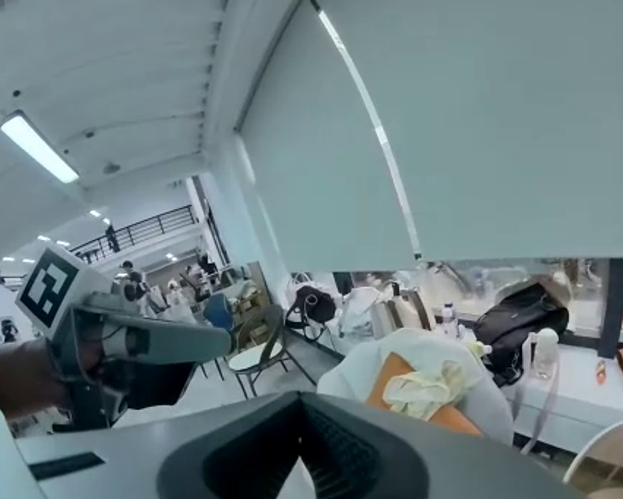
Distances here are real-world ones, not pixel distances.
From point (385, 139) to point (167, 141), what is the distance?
2.856 m

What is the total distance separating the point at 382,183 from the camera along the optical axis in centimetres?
113.8

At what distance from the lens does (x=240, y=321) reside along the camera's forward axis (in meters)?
2.336

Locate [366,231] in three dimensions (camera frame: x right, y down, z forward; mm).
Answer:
(332, -110, 1342)

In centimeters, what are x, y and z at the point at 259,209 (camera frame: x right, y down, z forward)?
(-59.8, -46.6, 255.5)

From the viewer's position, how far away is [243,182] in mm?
2506

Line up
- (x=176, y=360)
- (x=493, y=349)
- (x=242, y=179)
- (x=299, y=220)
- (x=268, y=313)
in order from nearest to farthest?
(x=176, y=360), (x=493, y=349), (x=268, y=313), (x=299, y=220), (x=242, y=179)

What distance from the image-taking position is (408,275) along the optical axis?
4.991 feet

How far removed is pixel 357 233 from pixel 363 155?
0.469 m

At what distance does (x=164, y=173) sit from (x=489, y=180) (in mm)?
3749

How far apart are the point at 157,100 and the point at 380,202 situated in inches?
93.78

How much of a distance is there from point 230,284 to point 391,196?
121.34 inches

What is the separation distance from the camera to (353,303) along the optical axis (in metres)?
1.369

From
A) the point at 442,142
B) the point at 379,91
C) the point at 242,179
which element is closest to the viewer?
the point at 442,142

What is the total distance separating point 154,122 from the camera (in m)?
2.072

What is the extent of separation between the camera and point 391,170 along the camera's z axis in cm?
106.7

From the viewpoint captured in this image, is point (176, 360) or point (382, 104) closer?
point (176, 360)

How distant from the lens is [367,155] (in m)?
1.158

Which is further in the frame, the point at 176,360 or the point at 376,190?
the point at 376,190

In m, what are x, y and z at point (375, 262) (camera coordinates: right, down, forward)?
(0.394, 0.076, 1.352)

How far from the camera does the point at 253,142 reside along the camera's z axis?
7.483 feet

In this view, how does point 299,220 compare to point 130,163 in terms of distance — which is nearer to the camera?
point 299,220

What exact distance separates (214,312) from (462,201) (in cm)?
244.9
